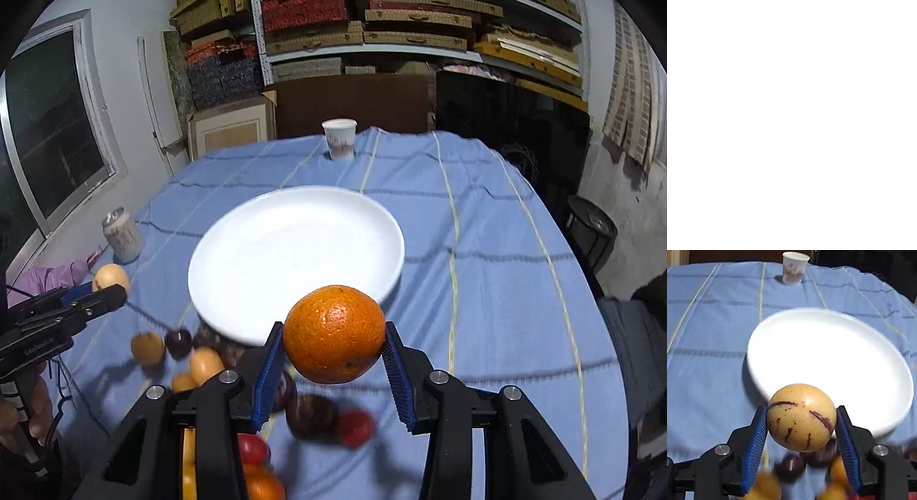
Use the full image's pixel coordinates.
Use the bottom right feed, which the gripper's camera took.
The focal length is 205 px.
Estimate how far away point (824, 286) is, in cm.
58.4
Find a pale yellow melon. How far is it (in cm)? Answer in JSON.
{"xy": [802, 417], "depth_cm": 10.1}
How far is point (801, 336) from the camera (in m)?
0.355
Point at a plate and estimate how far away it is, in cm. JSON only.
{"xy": [830, 368], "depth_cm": 31.8}
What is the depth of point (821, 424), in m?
0.102
